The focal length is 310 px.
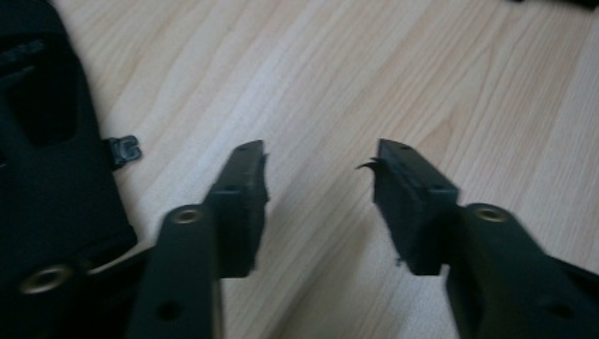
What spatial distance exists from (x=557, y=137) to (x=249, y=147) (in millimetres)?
132

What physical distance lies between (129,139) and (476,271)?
129 millimetres

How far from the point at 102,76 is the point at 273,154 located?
90mm

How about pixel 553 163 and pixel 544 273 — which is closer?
pixel 544 273

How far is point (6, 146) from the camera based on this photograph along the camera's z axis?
0.116m

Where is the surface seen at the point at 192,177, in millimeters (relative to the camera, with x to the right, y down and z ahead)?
(-42, 3, 122)

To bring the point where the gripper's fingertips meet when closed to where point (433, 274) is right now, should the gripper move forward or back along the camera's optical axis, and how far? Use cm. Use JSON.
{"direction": "back", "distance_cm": 3.3}

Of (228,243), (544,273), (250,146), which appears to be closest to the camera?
(544,273)

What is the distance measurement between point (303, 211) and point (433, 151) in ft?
0.197

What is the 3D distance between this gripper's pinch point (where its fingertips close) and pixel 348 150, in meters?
0.021

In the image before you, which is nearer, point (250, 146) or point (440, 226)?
point (440, 226)

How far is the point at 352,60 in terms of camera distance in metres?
0.146

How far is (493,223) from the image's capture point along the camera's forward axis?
6.7cm

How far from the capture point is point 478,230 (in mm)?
65

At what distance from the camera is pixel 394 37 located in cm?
15.2

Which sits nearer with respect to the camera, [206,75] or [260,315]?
[260,315]

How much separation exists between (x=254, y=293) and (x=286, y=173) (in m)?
0.046

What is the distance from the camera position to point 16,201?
0.356 ft

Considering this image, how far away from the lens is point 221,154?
0.413 ft

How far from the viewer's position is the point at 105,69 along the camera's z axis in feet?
0.467

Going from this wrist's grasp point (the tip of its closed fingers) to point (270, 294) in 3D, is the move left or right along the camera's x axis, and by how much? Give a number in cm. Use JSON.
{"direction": "left", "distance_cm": 2.0}

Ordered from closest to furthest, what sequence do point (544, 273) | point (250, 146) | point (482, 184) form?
point (544, 273) → point (250, 146) → point (482, 184)

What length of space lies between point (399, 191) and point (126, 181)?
103 millimetres

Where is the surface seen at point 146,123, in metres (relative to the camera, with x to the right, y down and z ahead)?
(-0.066, -0.020, 0.131)

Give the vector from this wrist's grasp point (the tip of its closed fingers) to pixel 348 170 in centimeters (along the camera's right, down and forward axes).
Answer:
(1.0, -0.2, 1.2)

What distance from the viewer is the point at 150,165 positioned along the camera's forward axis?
12.3 cm

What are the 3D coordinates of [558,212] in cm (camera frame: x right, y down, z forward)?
(10.1, 1.7, 11.8)
